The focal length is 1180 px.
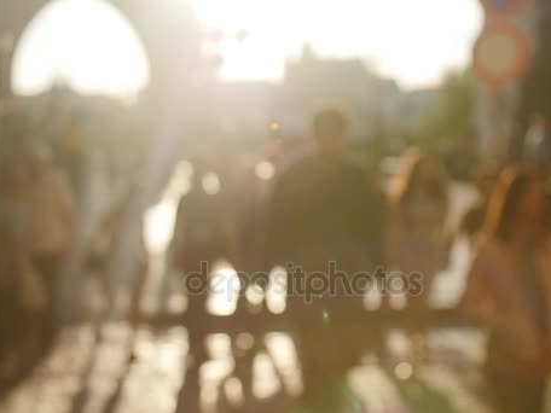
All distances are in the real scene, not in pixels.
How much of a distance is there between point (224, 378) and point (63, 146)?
270 inches

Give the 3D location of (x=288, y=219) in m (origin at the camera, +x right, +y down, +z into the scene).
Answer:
(0.07, 0.06, 6.03)

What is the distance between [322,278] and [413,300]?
3.14 metres

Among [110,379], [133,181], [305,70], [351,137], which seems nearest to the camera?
[351,137]

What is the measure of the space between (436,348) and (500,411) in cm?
437

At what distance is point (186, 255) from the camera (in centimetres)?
757

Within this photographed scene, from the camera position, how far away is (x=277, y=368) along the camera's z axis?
28.8ft

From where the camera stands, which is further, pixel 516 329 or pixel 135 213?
pixel 135 213

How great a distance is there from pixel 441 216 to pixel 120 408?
116 inches

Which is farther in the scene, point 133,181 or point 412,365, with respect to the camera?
point 133,181

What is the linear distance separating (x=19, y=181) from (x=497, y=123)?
41.8m

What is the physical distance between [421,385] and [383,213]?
213 centimetres

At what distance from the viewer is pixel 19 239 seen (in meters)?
8.77

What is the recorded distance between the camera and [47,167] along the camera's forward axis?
29.8 feet

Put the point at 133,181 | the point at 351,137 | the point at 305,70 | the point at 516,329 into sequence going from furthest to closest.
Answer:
the point at 305,70 → the point at 133,181 → the point at 351,137 → the point at 516,329

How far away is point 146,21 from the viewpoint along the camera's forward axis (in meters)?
25.6

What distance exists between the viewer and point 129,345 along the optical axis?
382 inches

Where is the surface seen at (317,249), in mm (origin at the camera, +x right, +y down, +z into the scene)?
(211, 217, 5965)

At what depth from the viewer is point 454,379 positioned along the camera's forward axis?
8075mm

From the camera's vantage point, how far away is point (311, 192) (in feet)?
19.8

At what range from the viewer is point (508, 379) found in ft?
16.2

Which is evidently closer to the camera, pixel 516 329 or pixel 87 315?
pixel 516 329

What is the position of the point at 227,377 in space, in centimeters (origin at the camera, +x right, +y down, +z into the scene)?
(-34, 120, 829)
